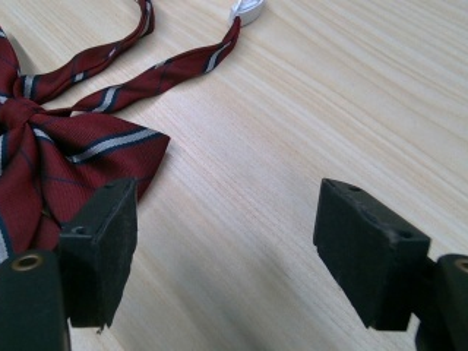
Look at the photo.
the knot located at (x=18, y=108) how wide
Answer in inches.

From the image, the width of the knot located at (x=18, y=108) is estimated at 0.6 in.

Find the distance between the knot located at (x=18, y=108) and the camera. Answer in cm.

The distance between the lens and the knot located at (x=18, y=108) is 13.6 cm.

